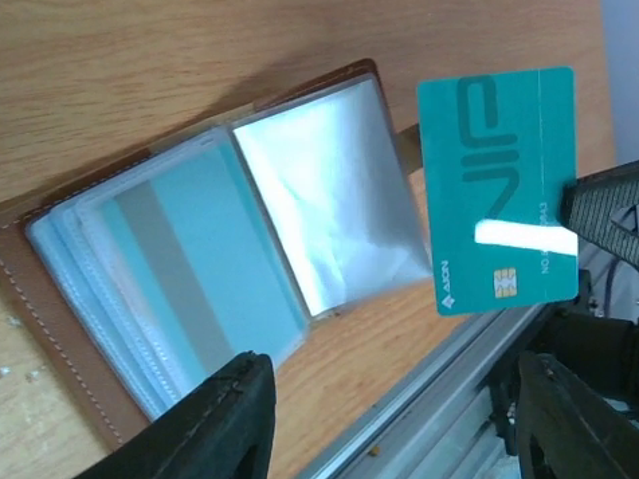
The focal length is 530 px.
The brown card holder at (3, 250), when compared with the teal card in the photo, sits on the left.
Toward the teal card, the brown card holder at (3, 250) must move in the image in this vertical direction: up.
